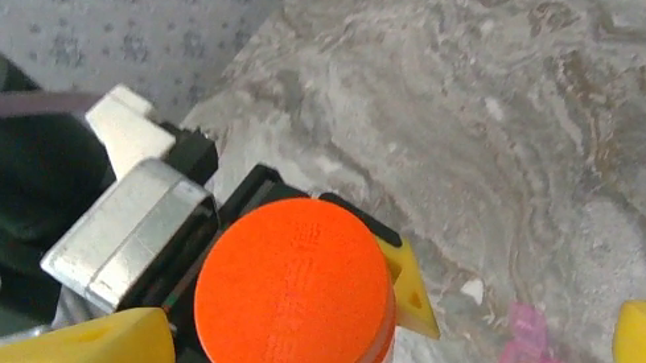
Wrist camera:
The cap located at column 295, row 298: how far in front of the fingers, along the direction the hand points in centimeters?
2.9 centimeters
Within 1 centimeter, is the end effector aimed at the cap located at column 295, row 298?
no
